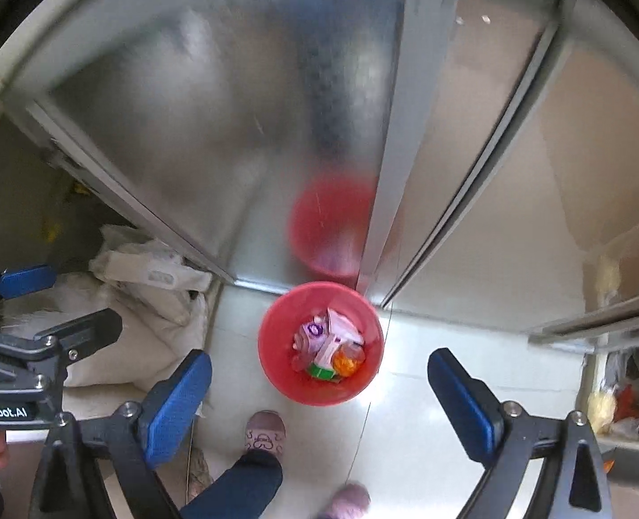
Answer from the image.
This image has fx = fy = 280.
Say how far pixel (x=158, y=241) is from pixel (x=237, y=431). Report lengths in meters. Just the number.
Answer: 0.545
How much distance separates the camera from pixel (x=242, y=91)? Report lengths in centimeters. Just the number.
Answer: 14.2
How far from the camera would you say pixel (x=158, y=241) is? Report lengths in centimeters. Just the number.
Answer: 45.4
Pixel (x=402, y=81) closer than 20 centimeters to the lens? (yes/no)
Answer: yes
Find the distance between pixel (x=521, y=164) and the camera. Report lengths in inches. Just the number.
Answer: 5.9
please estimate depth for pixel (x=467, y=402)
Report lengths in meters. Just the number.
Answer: 0.070
